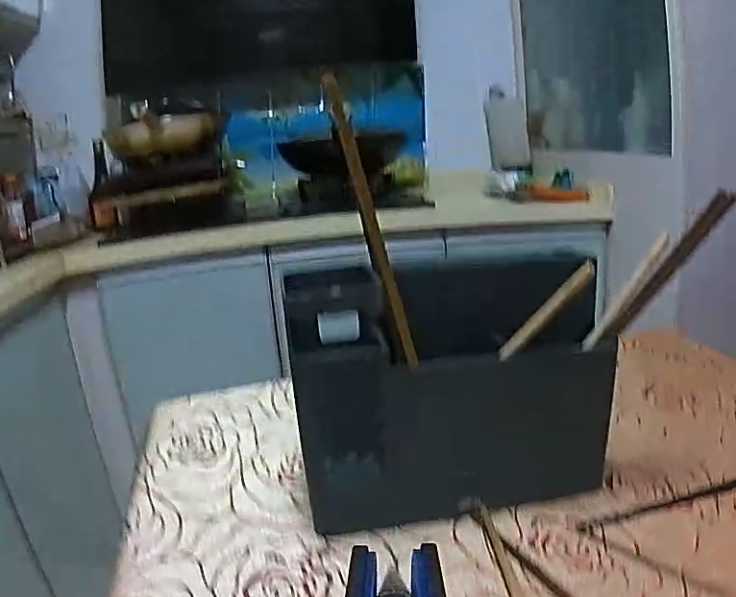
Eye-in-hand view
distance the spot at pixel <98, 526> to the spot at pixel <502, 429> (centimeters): 110
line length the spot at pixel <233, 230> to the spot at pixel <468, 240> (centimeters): 49
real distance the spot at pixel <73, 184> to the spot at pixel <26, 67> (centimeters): 43
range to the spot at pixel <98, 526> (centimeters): 113
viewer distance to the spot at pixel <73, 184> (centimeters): 159
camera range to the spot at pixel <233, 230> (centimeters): 119
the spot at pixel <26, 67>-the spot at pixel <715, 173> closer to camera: spot at pixel <715, 173>
